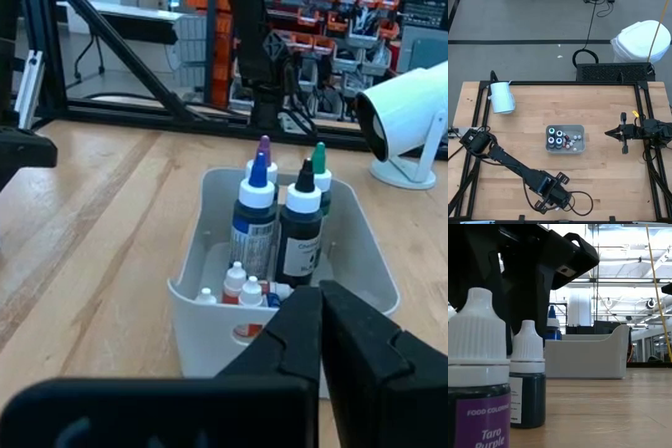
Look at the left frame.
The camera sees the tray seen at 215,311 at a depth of 23 cm.
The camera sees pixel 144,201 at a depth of 49 cm.
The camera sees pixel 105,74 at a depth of 370 cm.
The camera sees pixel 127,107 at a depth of 76 cm.
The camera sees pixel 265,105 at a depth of 69 cm.
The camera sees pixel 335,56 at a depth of 208 cm.
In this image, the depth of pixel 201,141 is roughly 68 cm.
